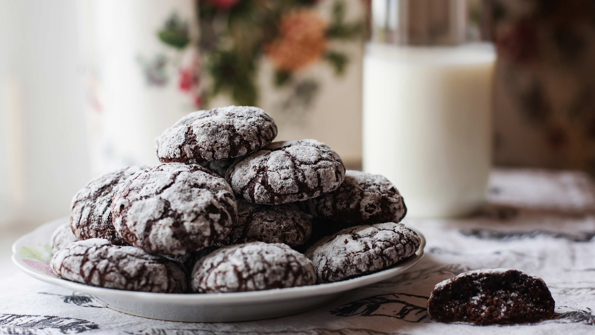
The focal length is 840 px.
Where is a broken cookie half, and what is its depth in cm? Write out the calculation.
Pixel: (492, 298)
Edge pixels: (428, 300), (551, 298)
Size in the image = sqrt((551 - 428)**2 + (300 - 298)**2) = 123 px
Actual size ~ 5.7 cm
Distance = focal length * actual size / size in the image = 840 * 5.7 / 123 = 38.9 cm
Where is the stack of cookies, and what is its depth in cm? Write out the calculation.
Pixel: (232, 213)
Edge pixels: (54, 234), (405, 207)
Size in the image = sqrt((405 - 54)**2 + (234 - 207)**2) = 352 px
Actual size ~ 16.6 cm
Distance = focal length * actual size / size in the image = 840 * 16.6 / 352 = 39.6 cm
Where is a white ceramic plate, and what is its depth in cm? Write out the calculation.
Pixel: (194, 304)
Edge pixels: (12, 260), (411, 266)
Size in the image = sqrt((411 - 12)**2 + (266 - 260)**2) = 399 px
Actual size ~ 17.5 cm
Distance = focal length * actual size / size in the image = 840 * 17.5 / 399 = 36.8 cm
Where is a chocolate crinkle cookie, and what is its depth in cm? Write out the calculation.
Pixel: (118, 267)
Edge pixels: (53, 256), (186, 279)
Size in the image = sqrt((186 - 53)**2 + (279 - 256)**2) = 135 px
Actual size ~ 5.8 cm
Distance = focal length * actual size / size in the image = 840 * 5.8 / 135 = 36.1 cm
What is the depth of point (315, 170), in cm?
40.0
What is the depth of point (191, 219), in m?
0.365
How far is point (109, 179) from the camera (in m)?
0.426
